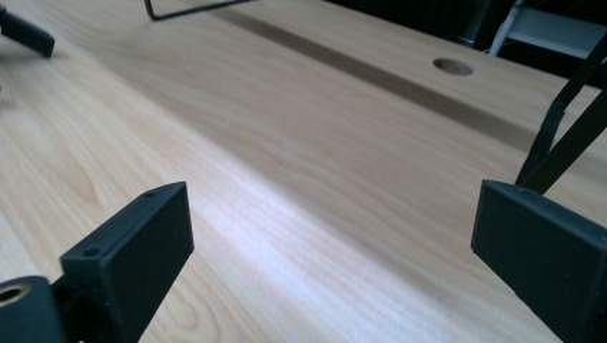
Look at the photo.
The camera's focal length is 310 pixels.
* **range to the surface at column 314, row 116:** 281 millimeters.
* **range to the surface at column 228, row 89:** 299 millimeters.
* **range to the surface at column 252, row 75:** 325 millimeters.
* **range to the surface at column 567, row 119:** 329 millimeters.
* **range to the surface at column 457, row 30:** 2040 millimeters.
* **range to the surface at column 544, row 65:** 1832 millimeters.
